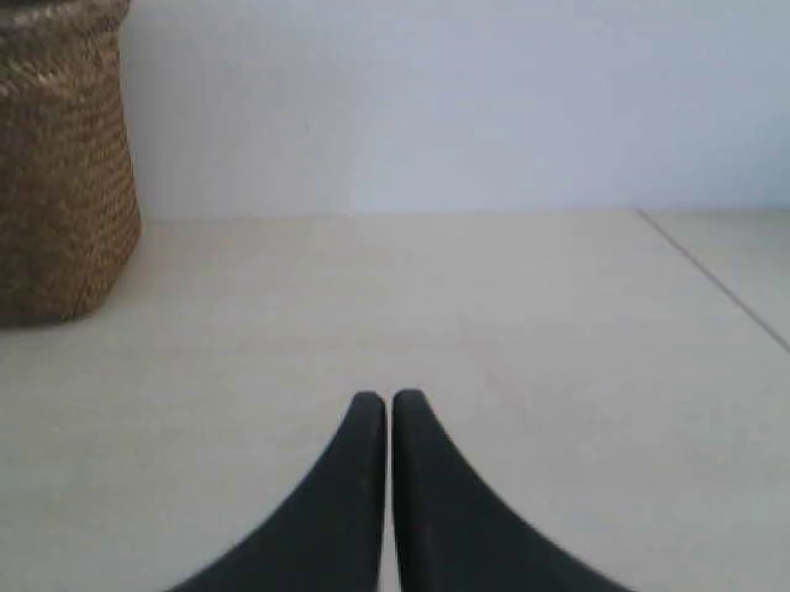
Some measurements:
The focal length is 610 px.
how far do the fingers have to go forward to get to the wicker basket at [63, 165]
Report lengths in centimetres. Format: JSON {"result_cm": 35.8}
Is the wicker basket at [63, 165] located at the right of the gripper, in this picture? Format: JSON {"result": false}
